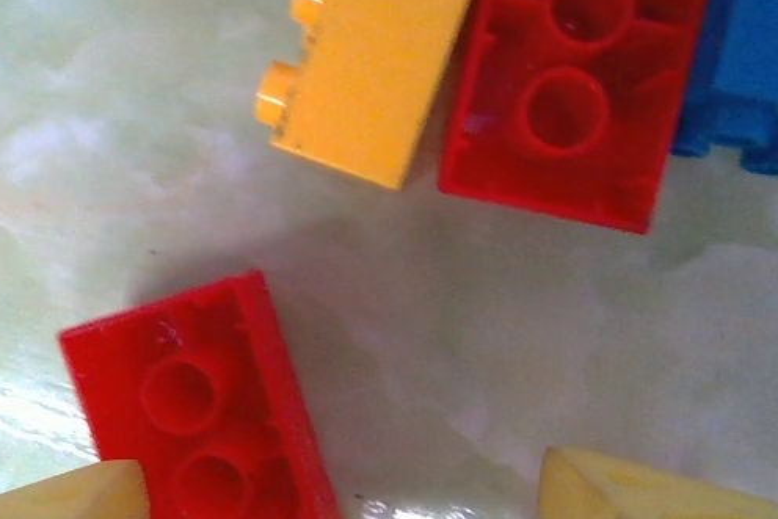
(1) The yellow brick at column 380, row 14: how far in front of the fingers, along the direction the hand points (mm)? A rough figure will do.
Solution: 20 mm
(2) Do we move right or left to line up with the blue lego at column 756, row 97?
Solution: right
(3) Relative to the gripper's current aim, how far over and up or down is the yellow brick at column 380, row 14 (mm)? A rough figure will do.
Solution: right: 5 mm, up: 66 mm
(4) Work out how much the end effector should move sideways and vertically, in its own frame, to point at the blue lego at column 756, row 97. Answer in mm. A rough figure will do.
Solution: right: 55 mm, up: 56 mm
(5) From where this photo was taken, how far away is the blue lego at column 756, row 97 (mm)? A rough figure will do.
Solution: 81 mm
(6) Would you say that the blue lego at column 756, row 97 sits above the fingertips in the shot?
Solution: yes
